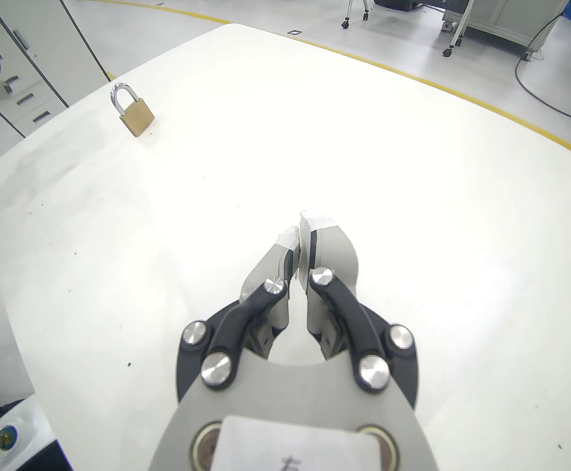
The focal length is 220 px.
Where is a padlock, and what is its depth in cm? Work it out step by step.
Position in the image: (133, 114)
Endpoints: (119, 116), (142, 98)
Size in the image = sqrt((142 - 119)**2 + (116 - 98)**2) = 29 px
Actual size ~ 4.1 cm
Depth = focal length * actual size / size in the image = 220 * 4.1 / 29 = 31.1 cm
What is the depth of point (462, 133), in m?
0.274
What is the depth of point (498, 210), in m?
0.217
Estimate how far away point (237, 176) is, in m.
0.251
